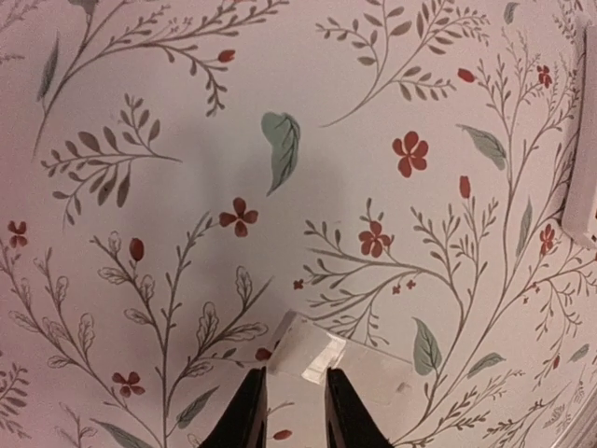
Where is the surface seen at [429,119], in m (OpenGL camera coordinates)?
(0.053, 0.039, -0.114)

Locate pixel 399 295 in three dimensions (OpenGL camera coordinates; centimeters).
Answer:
(4.1, -3.0, -11.9)

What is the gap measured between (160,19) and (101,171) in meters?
0.061

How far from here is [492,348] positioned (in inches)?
5.16

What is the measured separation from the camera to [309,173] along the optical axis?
10.9cm

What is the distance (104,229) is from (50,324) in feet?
0.166

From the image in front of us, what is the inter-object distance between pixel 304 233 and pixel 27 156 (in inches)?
4.45

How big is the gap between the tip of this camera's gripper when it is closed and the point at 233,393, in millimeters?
36

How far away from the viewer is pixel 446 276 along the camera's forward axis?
12.2 cm

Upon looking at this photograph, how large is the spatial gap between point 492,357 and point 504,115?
120mm

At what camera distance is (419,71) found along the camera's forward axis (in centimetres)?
11.2

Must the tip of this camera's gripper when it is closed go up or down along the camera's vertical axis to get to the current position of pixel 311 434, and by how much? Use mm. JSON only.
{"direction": "down", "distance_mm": 43}

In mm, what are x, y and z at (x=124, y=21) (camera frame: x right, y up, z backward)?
(-65, 75, -93)

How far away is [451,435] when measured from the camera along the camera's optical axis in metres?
0.134

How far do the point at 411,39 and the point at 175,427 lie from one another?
0.625 feet

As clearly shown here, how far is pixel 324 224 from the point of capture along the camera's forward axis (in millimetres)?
112

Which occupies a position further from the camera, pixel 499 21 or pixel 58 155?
pixel 499 21

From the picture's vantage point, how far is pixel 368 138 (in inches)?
4.39

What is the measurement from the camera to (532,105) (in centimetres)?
12.3

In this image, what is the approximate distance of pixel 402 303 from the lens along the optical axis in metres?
0.120

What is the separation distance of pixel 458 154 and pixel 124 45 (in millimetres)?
138

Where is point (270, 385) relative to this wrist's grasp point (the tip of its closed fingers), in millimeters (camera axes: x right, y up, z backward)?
(-10, -13, -22)

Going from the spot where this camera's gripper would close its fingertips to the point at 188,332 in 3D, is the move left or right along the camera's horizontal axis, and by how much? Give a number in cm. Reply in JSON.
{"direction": "left", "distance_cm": 4.0}

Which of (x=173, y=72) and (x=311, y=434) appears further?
(x=311, y=434)

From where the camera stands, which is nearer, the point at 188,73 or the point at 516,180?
the point at 188,73
